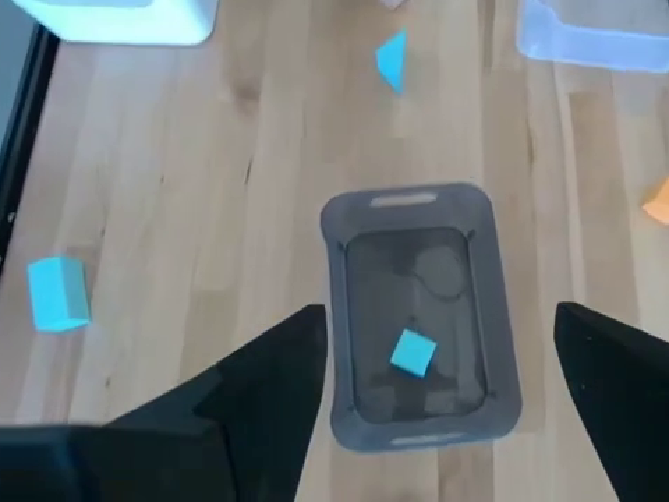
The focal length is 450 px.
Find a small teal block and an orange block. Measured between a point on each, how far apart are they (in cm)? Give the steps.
Small teal block: pixel (60, 307), depth ≈ 40.3 cm
Orange block: pixel (668, 202), depth ≈ 42.3 cm
Offset in the image plane ≈ 56.8 cm
Depth offset = 42.3 - 40.3 = 2.0 cm
Distance = √(offset in the image plane² + depth offset²) = √(56.8² + 2.0²) = 56.8 cm
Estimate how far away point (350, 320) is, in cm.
42.6
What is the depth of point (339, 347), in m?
0.417
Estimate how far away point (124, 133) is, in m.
0.482
